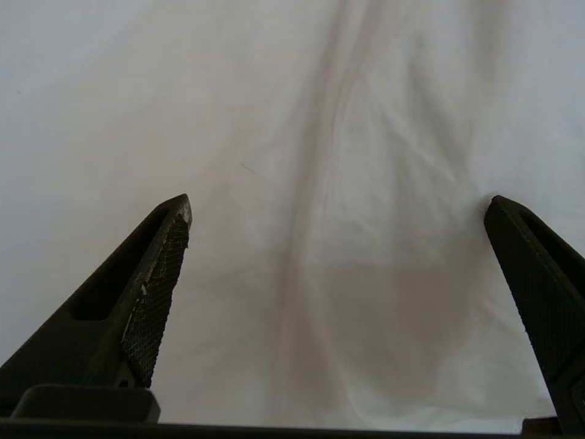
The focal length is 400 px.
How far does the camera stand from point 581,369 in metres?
0.079

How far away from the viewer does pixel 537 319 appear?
0.306 ft

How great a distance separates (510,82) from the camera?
0.126 metres

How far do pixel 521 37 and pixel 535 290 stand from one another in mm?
82

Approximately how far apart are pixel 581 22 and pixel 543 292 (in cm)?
9.2

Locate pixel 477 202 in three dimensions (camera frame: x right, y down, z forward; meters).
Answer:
(0.061, -0.006, 0.130)

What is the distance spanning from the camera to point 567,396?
8.1 centimetres

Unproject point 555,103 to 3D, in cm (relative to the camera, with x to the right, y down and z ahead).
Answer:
(8.5, -3.8, 12.6)

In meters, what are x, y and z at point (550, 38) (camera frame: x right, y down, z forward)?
(0.082, -0.058, 0.124)

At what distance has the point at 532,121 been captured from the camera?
12.7 centimetres

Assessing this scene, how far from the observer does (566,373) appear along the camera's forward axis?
0.271ft

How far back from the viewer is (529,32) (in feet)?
0.409

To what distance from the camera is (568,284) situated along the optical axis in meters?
0.086

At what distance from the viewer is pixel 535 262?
3.81 inches
